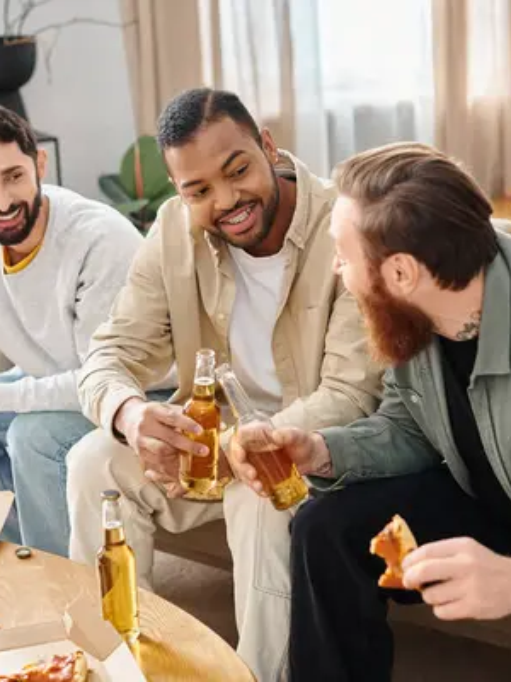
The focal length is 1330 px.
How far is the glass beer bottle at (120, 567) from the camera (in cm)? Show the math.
Endpoints: (113, 489), (127, 641)
Real size ~ 21.0 cm
Size in pixels = sqrt((127 - 113)**2 + (641 - 489)**2) = 153 px
Depth = focal length * real size / size in pixels = 1330 * 21.0 / 153 = 182.5 cm
